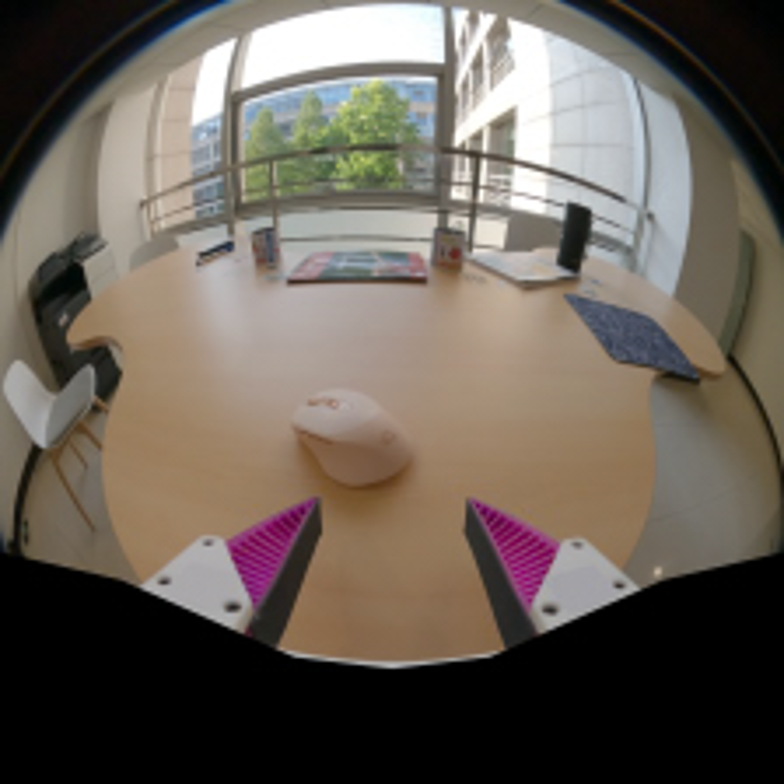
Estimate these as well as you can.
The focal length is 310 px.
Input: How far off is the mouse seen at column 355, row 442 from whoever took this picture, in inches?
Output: Looks like 8.9 in.
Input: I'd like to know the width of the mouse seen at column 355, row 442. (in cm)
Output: Somewhere near 6.4 cm.
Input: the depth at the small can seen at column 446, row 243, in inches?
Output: I'd estimate 22.8 in.
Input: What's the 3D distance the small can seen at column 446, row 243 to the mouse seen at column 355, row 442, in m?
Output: Approximately 0.514 m.
